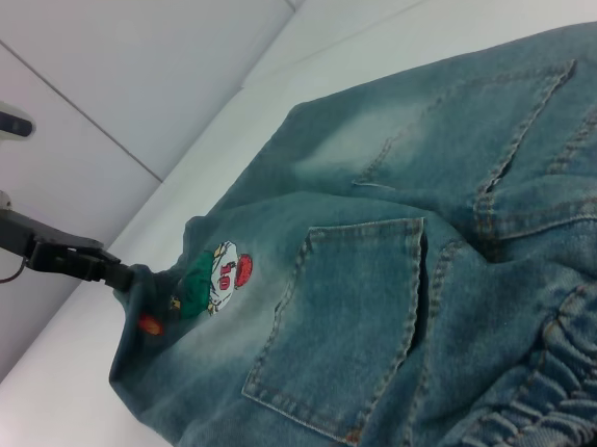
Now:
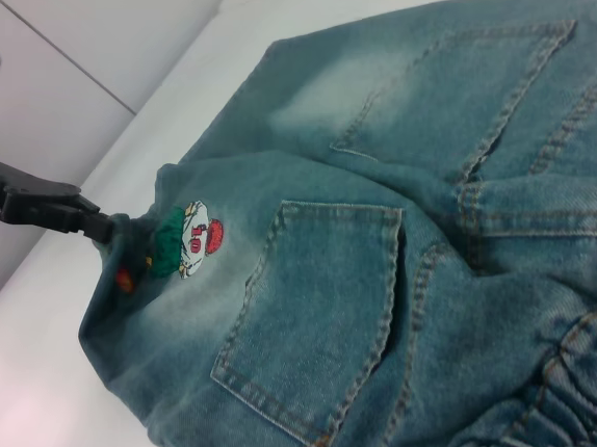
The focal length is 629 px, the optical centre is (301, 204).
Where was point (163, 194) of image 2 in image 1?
[191, 244]
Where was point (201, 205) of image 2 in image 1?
[230, 244]
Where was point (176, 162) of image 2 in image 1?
[203, 215]
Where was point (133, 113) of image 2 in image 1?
[160, 181]
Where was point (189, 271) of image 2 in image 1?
[218, 307]
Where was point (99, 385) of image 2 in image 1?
[131, 419]
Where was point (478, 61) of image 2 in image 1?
[488, 102]
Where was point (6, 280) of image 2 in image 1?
[32, 339]
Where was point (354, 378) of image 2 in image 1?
[381, 377]
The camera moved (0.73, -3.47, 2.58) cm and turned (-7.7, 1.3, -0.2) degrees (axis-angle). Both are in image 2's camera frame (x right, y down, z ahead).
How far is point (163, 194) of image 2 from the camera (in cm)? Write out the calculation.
In image 1: (191, 244)
Lens distortion: small
With the camera's turn undone = (191, 244) rotated by (7.7, -1.3, 0.2) degrees = (176, 159)
Disparity in y = 159 − 194 = -35 px
Pixels from centre = 159 − 204 = -45 px
Depth = (focal length × move down − pixels from centre × move ahead) ÷ disparity = (629 × (-3.47) − (-45) × 2.58) ÷ (-35) = (-2182.63 − (-116.1)) ÷ (-35) = -2066.53 ÷ (-35) = 59.0 cm
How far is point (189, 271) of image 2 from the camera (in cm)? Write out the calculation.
In image 1: (218, 307)
Lens distortion: small
With the camera's turn undone = (218, 307) rotated by (7.7, -1.3, 0.2) degrees = (204, 221)
Disparity in y = 221 − 271 = -50 px
Pixels from centre = 221 − 204 = 17 px
Depth = (focal length × move down − pixels from centre × move ahead) ÷ disparity = (629 × (-3.47) − 17 × 2.58) ÷ (-50) = (-2182.63 − 43.86) ÷ (-50) = -2226.49 ÷ (-50) = 44.5 cm
